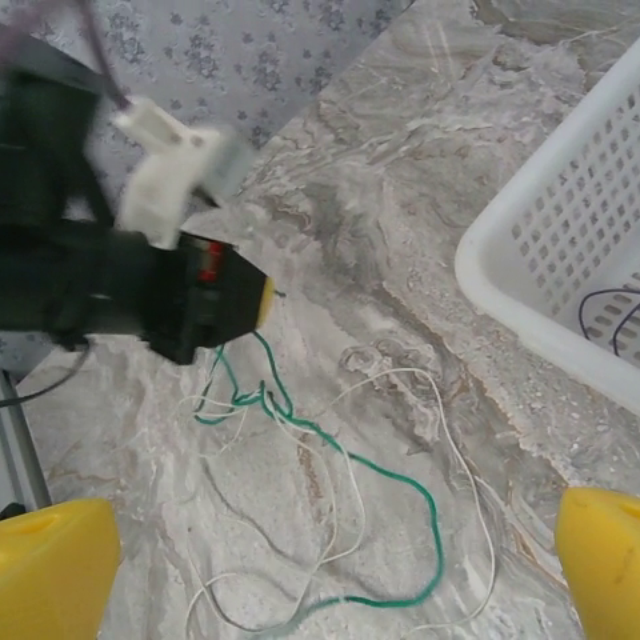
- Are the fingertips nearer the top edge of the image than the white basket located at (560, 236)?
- no
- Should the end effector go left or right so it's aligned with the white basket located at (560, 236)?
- right
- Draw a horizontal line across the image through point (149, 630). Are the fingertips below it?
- no
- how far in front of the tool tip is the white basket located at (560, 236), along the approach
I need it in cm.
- 22.5cm
